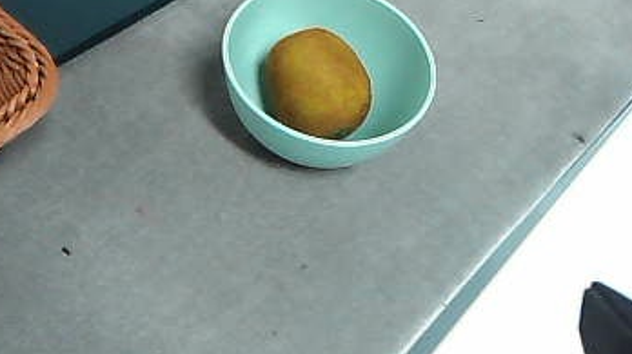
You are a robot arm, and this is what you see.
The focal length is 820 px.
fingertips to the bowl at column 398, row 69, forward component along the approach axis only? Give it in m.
0.36 meters
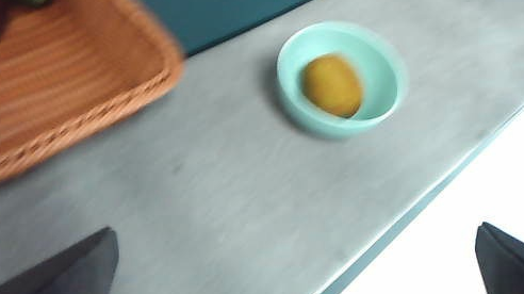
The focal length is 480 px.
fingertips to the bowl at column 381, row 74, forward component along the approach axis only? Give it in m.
0.37 meters
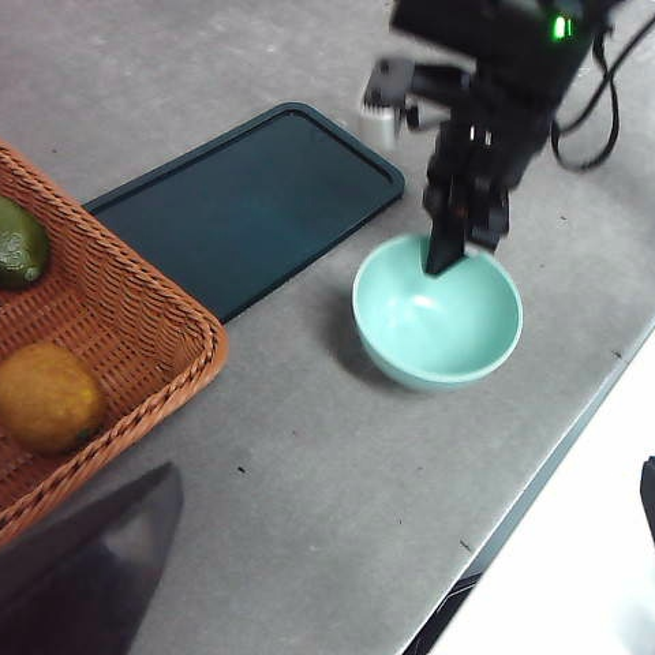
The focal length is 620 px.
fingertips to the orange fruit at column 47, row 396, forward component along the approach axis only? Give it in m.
0.22 meters
